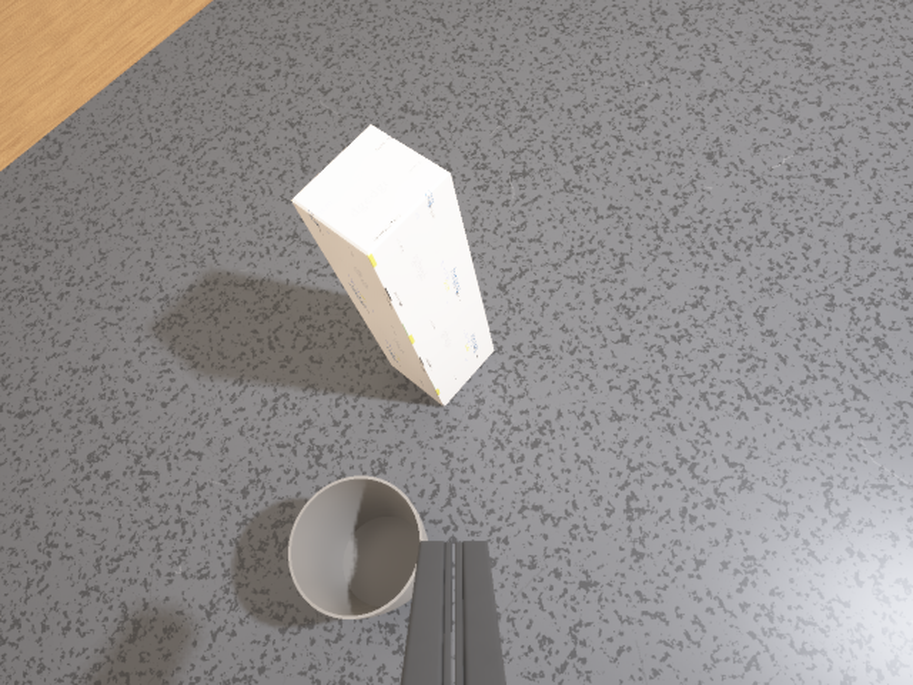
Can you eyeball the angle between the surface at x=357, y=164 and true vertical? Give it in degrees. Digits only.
90

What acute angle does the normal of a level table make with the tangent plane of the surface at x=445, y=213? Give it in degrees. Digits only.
0

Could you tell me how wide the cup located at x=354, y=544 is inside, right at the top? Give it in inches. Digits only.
2.0

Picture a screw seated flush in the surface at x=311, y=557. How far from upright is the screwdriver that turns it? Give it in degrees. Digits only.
83

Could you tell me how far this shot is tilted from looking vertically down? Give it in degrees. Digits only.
27

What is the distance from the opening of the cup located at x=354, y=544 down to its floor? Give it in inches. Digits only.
1.8

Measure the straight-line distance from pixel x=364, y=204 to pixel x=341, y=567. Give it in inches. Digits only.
6.5

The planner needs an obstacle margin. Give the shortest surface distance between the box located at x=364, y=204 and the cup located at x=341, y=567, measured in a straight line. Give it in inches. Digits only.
1.9

